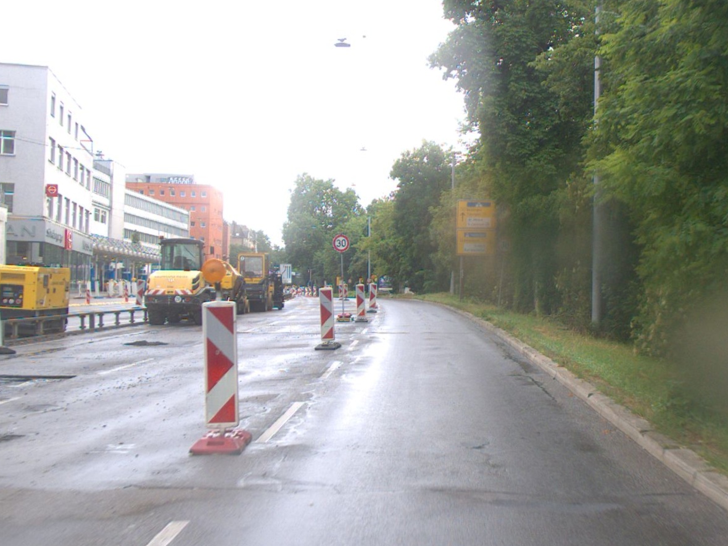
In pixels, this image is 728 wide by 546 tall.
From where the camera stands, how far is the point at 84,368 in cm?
1613

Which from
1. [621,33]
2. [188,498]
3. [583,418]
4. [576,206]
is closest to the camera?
[188,498]

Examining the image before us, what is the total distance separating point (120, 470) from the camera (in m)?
7.86

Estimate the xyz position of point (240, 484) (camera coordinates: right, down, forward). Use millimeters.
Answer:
(-872, 1435, 7181)

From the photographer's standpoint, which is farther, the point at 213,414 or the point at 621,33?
the point at 621,33

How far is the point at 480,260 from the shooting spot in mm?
65402

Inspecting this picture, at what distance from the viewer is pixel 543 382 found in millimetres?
13865

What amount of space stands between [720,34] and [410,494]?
673cm

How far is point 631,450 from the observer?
336 inches

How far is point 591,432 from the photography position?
948cm

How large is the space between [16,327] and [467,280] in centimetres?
4418

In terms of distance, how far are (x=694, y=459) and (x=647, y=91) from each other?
192 inches

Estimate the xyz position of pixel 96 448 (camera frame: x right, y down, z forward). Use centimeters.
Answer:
(-227, 143, 875)

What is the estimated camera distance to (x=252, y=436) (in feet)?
30.1

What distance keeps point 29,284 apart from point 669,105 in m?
16.8

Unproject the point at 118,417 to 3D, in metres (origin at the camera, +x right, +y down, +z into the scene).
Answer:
(-2.59, 1.47, 10.84)

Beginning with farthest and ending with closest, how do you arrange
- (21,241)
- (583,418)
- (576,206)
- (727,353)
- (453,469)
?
(21,241)
(576,206)
(727,353)
(583,418)
(453,469)

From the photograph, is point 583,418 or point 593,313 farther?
point 593,313

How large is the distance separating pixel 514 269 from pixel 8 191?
44081mm

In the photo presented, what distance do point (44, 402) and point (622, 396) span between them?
6.66 metres

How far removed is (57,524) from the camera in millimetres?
6094

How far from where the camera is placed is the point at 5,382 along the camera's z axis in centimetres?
1437

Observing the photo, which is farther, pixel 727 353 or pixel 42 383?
pixel 727 353
